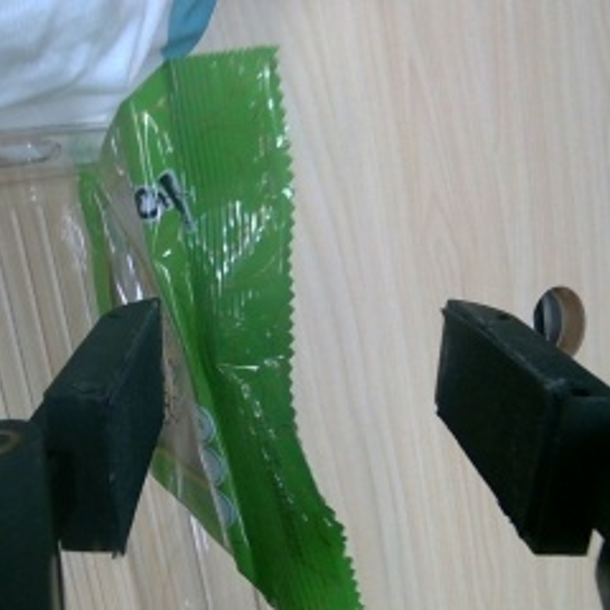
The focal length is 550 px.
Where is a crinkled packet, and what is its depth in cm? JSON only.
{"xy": [189, 184], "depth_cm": 10.7}
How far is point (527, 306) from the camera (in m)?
0.336
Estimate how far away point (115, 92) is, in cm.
16.8
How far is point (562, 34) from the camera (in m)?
0.338
